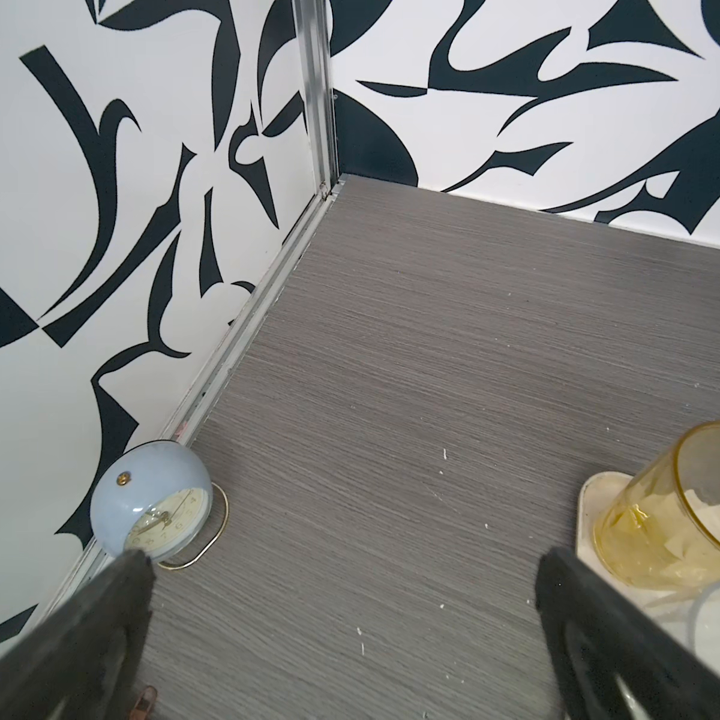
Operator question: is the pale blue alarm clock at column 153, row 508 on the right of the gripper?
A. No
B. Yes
A. No
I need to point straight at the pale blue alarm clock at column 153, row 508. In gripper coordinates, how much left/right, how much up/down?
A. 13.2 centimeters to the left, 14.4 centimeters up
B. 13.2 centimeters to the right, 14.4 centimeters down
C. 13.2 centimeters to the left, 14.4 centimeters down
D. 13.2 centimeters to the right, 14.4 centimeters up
C. 13.2 centimeters to the left, 14.4 centimeters down
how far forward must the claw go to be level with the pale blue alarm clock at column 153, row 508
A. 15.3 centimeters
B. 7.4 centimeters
A. 15.3 centimeters
